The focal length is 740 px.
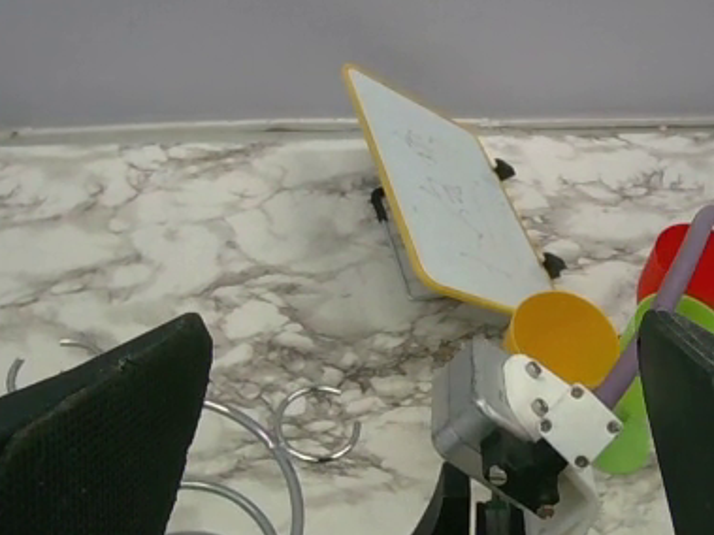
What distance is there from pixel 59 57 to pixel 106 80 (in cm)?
5.0

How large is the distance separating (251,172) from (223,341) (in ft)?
0.730

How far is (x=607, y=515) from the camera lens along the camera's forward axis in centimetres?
61.5

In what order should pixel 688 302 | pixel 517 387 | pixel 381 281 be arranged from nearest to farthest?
1. pixel 517 387
2. pixel 688 302
3. pixel 381 281

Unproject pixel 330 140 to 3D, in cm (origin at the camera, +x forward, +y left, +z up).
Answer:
(88.4, 2.9, 15.1)

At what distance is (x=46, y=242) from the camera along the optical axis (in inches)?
29.67

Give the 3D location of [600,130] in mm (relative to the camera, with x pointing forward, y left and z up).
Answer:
(947, -324, 182)

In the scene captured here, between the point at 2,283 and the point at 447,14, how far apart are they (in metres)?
0.525

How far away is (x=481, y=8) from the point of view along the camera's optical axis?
81.5 centimetres

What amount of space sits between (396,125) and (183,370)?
62.4cm

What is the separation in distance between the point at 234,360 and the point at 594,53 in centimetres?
57.2

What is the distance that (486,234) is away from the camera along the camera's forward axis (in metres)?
0.711

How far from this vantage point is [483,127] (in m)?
0.930

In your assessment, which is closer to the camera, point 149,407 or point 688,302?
point 149,407

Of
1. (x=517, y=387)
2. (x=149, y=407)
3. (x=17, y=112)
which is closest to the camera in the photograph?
(x=149, y=407)

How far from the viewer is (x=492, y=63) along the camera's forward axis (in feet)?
2.880

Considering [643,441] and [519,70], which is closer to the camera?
[643,441]

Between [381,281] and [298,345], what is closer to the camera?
[298,345]

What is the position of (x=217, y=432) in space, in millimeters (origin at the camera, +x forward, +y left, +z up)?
(642, 114, -136)

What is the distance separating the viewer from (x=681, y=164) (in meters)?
0.920

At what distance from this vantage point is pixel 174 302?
28.34 inches

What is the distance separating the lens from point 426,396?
2.228 feet

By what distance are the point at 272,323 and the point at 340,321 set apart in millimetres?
63
